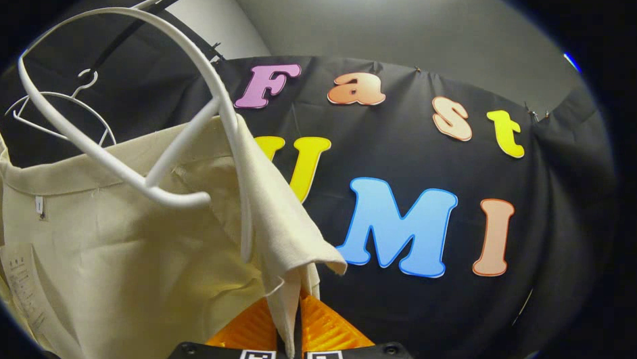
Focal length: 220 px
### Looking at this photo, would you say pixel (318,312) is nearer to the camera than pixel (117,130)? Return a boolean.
True

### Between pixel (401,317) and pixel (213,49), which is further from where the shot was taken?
pixel (213,49)

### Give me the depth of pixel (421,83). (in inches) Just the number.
32

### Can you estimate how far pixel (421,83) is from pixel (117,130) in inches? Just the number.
55

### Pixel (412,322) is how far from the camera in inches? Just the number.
18

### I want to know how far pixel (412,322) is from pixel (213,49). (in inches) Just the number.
75

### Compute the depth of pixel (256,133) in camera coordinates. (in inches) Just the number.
31

